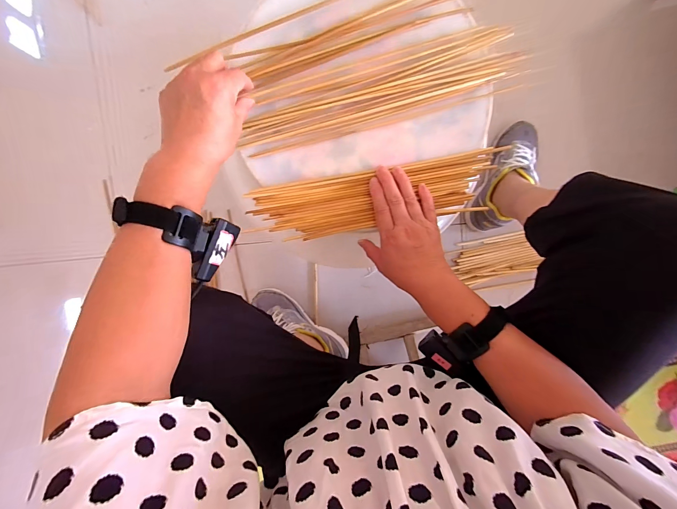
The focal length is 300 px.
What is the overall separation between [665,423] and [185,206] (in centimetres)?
115.0

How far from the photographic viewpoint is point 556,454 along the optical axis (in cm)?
28.1

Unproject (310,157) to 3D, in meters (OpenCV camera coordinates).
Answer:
(-0.037, -0.126, 0.394)

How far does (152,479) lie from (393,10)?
522mm

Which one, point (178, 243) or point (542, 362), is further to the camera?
point (542, 362)

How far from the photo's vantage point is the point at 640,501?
20.8 cm

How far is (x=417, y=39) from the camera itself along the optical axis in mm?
382

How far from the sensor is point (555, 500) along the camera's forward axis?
0.685 feet

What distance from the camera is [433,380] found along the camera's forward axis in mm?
369

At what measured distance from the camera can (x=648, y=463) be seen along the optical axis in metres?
0.242

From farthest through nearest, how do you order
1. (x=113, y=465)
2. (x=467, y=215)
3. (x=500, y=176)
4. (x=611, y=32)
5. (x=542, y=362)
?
1. (x=611, y=32)
2. (x=467, y=215)
3. (x=500, y=176)
4. (x=542, y=362)
5. (x=113, y=465)

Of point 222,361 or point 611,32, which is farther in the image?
point 611,32

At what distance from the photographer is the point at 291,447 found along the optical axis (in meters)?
0.305

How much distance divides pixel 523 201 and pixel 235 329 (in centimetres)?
55.8

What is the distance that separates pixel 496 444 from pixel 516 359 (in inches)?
4.08

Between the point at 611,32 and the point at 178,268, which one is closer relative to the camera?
the point at 178,268

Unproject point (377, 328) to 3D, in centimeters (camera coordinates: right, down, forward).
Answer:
(9.5, 17.9, 73.4)

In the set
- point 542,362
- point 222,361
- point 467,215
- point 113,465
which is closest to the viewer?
point 113,465

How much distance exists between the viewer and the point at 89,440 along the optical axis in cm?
20.2

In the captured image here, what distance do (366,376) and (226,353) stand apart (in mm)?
176

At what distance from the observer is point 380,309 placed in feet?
2.413

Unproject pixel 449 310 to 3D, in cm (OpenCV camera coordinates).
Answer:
(13.2, 6.6, 35.9)

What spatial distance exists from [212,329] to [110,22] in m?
0.779
